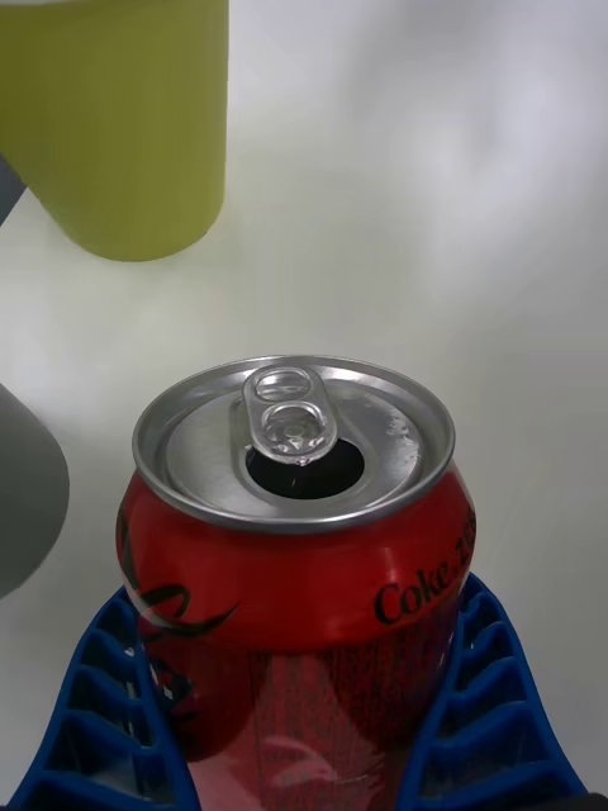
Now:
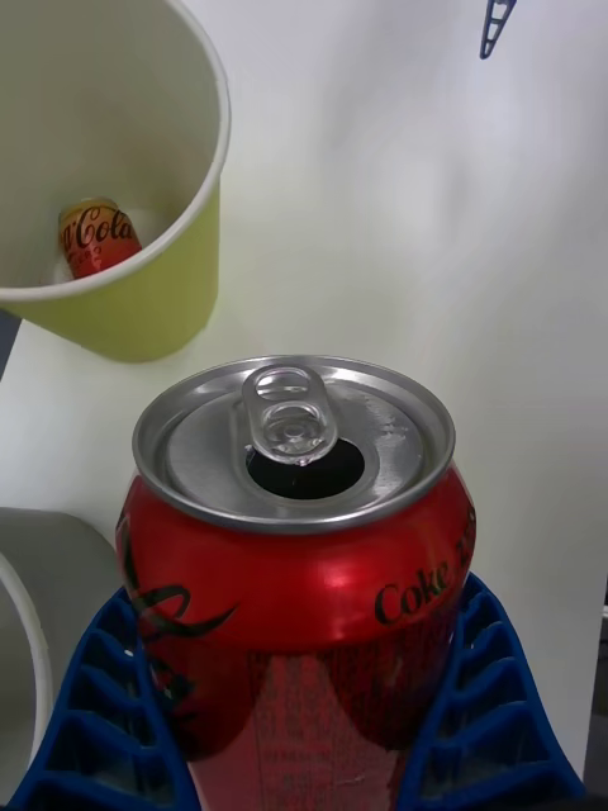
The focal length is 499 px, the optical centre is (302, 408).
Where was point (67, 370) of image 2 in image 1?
[49, 259]
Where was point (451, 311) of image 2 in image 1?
[471, 248]
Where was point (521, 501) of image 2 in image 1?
[543, 453]
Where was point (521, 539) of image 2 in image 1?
[542, 495]
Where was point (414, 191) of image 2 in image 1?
[439, 135]
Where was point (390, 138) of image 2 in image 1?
[417, 86]
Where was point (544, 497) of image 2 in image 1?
[571, 452]
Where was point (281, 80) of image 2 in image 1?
[312, 28]
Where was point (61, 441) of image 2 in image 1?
[27, 328]
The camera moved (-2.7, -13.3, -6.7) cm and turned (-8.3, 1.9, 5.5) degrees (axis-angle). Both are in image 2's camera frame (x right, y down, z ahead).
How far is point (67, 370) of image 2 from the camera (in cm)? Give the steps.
Same point in image 1: (49, 259)
Lens distortion: small
With the camera's turn undone = (49, 259) rotated by (8.3, -1.9, -5.5) degrees = (-4, 201)
Parallax in y = 201 - 370 = -169 px
Pixels from centre = 201 - 408 = -207 px
Depth = (focal length * move down - pixels from centre * move ahead) / parallax = (499 * (-13.3) - (-207) * (-6.7)) / (-169) = (-6636.7 - 1386.9) / (-169) = -8023.6 / (-169) = 47.5 cm
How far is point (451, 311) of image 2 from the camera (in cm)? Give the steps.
Same point in image 1: (471, 248)
Lens distortion: small
With the camera's turn undone = (471, 248) rotated by (8.3, -1.9, -5.5) degrees = (442, 150)
Parallax in y = 150 - 311 = -161 px
Pixels from centre = 150 - 408 = -258 px
Depth = (focal length * move down - pixels from centre * move ahead) / parallax = (499 * (-13.3) - (-258) * (-6.7)) / (-161) = (-6636.7 - 1728.6) / (-161) = -8365.3 / (-161) = 52.0 cm
